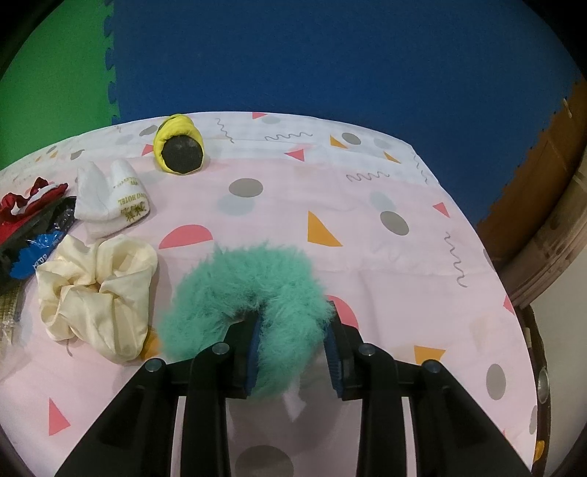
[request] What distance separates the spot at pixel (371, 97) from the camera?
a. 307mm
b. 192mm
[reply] a.
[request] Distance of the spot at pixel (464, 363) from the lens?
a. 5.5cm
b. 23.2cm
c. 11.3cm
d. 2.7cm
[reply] c.
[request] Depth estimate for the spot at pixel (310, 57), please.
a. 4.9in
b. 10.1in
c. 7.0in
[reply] b.
